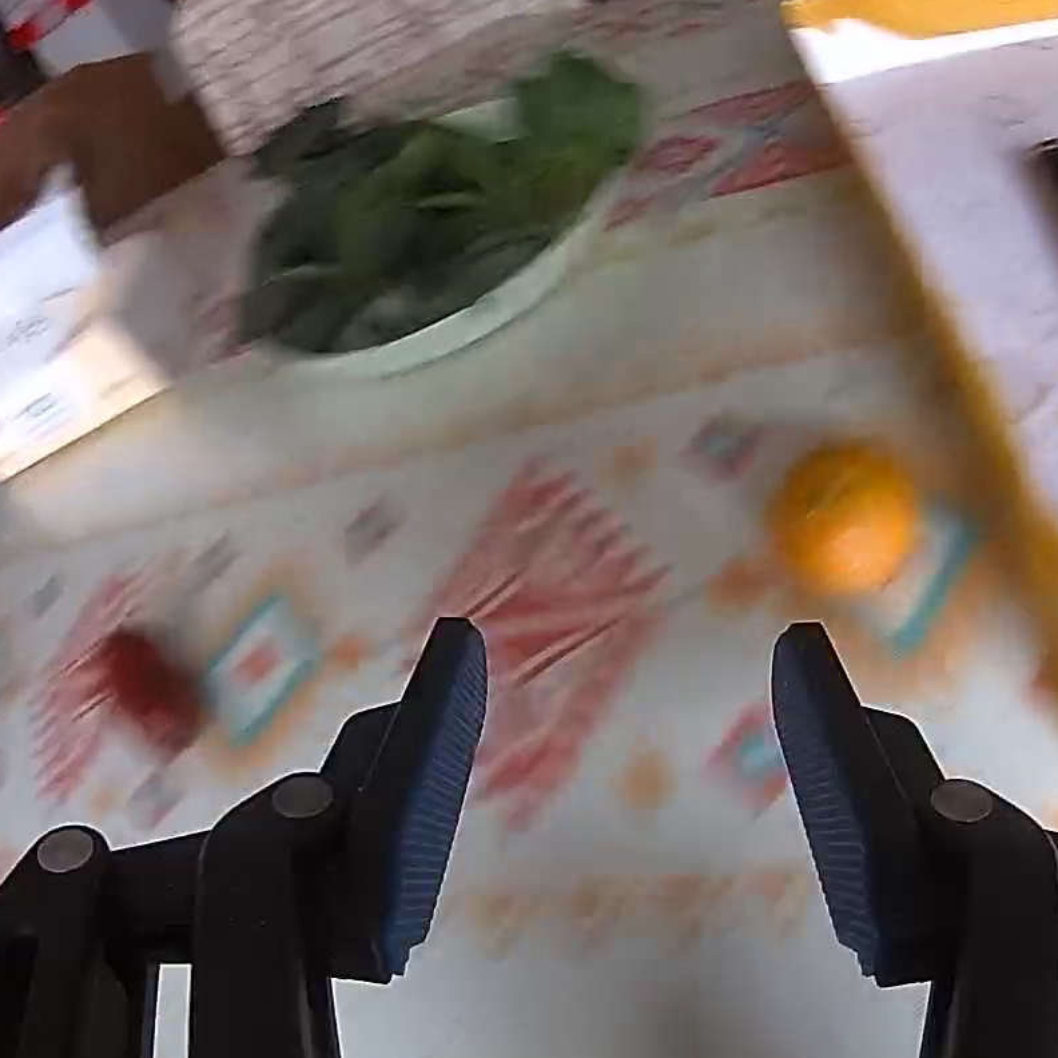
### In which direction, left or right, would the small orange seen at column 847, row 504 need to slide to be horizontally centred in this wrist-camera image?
left

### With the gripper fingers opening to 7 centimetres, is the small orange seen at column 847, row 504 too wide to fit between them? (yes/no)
no

